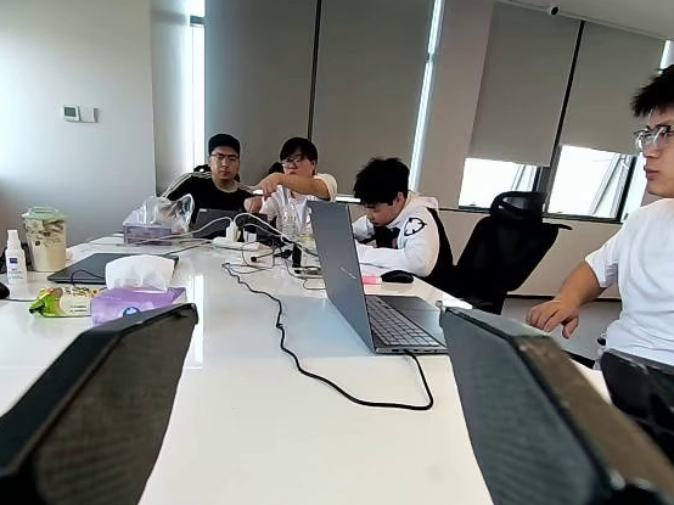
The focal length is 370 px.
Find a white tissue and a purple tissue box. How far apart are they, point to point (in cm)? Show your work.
White tissue: pixel (141, 271), depth ≈ 59.2 cm
Purple tissue box: pixel (117, 303), depth ≈ 54.6 cm
Offset across the image ≈ 5.2 cm
Depth offset = 59.2 − 54.6 = 4.6 cm
Total distance = √(offset across the image² + depth offset²) = √(5.2² + 4.6²) = 6.9 cm
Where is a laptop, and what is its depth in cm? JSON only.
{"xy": [393, 324], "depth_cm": 69.7}
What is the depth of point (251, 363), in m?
0.500
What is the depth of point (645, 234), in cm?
88.1
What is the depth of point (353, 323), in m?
0.658
